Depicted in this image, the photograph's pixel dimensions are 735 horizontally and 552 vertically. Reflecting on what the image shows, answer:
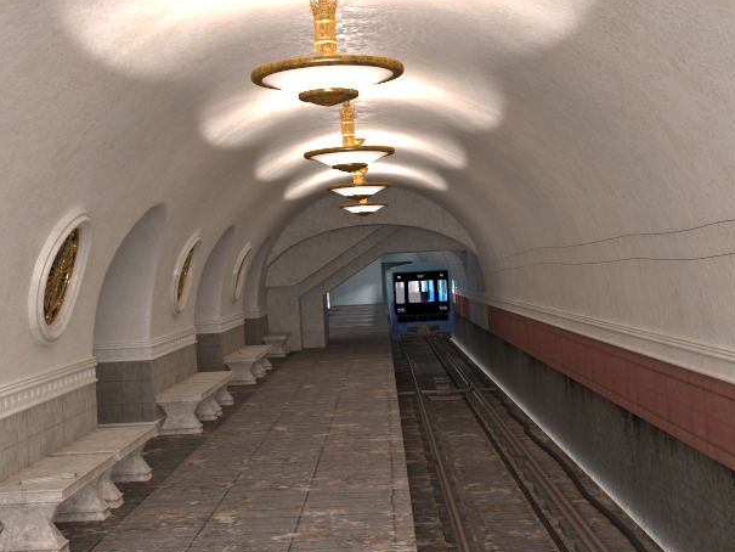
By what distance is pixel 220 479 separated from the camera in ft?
34.8

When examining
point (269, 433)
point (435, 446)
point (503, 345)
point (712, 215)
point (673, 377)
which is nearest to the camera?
point (712, 215)

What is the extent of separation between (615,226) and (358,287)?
53.4m

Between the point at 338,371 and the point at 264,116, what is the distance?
9.87 metres

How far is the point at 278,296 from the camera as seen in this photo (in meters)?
27.9

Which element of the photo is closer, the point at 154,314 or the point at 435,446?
the point at 154,314

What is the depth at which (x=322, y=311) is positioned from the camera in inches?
1131

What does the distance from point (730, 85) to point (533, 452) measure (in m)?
11.7

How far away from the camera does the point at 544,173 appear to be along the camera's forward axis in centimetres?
1254

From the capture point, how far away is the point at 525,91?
9.76 meters

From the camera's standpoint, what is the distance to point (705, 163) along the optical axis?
24.2 ft

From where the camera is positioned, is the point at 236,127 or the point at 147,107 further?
the point at 236,127

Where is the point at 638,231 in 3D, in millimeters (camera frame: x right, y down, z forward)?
(2514, -416, 10097)

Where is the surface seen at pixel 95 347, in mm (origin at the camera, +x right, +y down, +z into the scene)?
(-3485, 909, 13731)

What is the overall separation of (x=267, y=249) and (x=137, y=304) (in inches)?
459

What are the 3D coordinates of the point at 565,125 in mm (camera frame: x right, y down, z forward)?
(1821, -1383, 9935)

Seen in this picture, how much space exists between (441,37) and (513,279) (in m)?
12.4

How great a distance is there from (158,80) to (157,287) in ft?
18.8

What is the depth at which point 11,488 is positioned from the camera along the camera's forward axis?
7.92 m

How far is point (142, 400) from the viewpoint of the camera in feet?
45.1

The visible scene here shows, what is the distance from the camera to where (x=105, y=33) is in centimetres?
685

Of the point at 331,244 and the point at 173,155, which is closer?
the point at 173,155

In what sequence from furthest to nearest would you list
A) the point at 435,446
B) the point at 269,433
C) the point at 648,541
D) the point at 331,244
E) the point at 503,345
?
the point at 331,244 → the point at 503,345 → the point at 435,446 → the point at 269,433 → the point at 648,541
